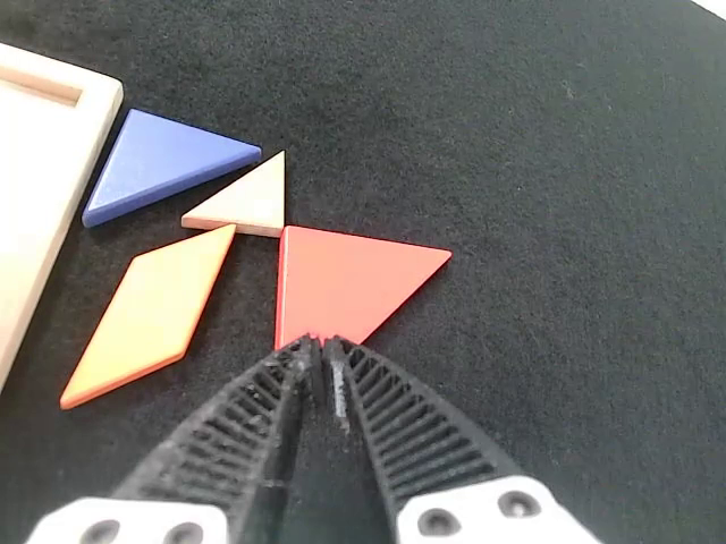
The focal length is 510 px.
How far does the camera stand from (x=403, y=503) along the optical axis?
0.08 m

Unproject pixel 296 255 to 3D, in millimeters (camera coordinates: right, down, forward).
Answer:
(-21, -3, 176)

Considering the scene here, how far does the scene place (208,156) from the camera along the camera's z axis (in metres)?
0.18

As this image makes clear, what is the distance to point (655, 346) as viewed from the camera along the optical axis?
0.734 ft

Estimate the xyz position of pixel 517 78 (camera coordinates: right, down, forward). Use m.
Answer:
(0.082, -0.094, 0.264)

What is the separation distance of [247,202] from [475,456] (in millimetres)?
122

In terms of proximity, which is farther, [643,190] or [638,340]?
[643,190]

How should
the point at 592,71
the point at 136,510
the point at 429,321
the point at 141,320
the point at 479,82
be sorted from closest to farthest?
the point at 136,510, the point at 141,320, the point at 429,321, the point at 479,82, the point at 592,71

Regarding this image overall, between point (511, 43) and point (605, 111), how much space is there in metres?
0.06

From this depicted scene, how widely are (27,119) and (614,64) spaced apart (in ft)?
0.96

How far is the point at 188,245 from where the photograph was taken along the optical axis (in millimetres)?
168

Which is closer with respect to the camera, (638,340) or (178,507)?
(178,507)

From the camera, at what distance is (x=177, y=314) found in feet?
0.52

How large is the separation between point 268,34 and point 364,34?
0.05 m

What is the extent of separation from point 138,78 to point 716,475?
0.899 ft

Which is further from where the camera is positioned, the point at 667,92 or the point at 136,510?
the point at 667,92

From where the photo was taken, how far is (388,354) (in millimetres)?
181

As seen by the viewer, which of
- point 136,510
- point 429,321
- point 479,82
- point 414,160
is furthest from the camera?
point 479,82

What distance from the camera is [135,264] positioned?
16.0cm

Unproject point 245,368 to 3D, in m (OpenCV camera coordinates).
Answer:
(-0.035, 0.033, 0.163)

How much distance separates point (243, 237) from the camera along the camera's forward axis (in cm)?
18.0

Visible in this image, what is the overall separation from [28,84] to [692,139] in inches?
12.71

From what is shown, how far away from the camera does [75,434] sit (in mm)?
142
